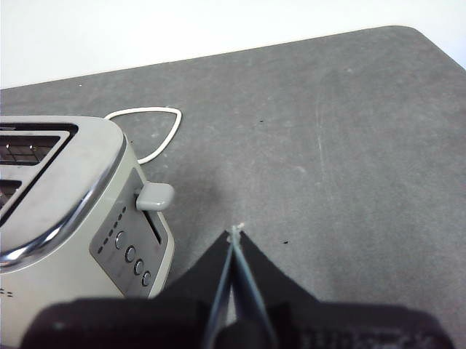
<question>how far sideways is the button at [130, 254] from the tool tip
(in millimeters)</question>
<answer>Something like 90 mm left.</answer>
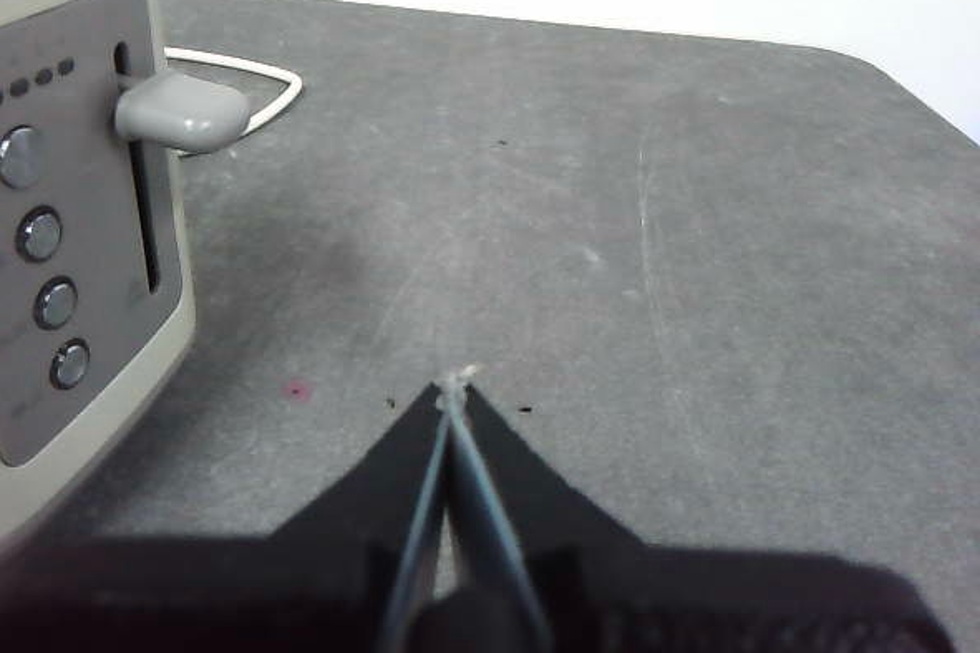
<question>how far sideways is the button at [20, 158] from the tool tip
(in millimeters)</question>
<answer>Something like 99 mm left.</answer>
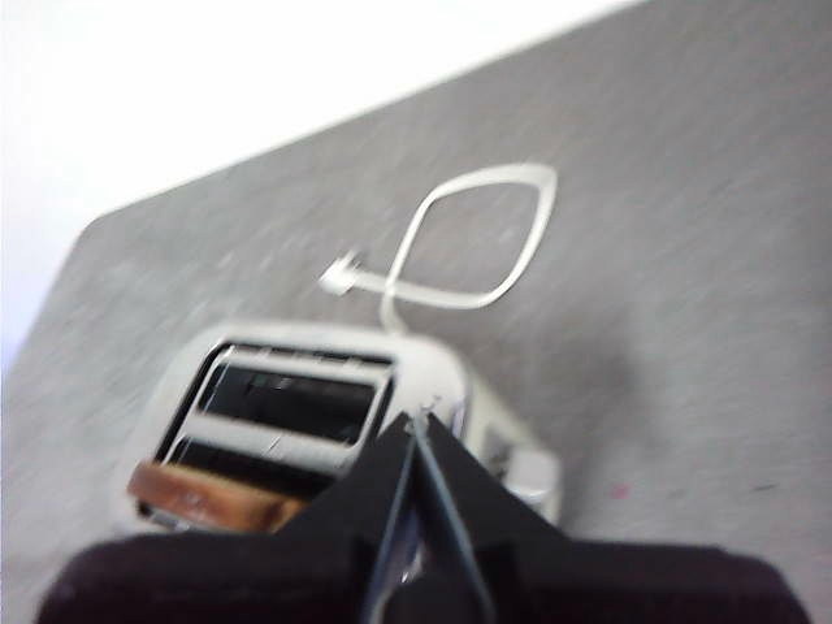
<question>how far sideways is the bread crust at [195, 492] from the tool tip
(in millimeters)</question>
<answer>Something like 121 mm left.</answer>
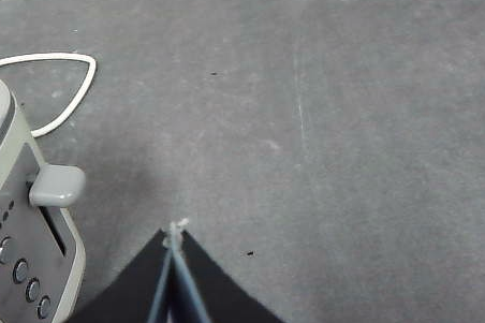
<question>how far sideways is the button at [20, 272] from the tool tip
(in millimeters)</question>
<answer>Something like 90 mm left.</answer>
